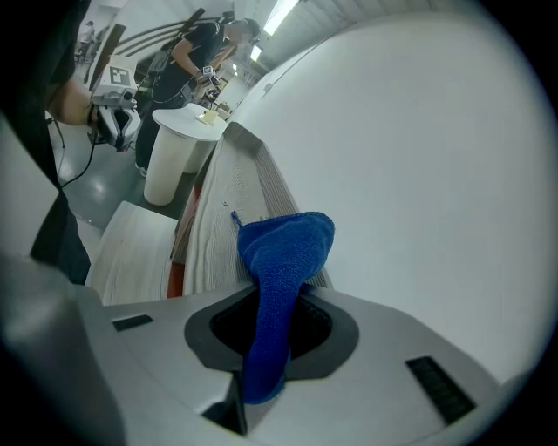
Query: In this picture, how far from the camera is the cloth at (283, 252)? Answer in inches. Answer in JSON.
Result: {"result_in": 3.8}
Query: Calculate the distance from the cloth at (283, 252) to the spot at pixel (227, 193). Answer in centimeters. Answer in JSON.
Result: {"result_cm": 14.2}
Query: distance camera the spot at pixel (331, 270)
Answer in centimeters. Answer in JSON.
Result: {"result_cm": 14.7}
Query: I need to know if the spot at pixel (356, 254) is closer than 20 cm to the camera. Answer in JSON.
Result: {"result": true}
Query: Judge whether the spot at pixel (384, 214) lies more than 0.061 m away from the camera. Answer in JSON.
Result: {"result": true}
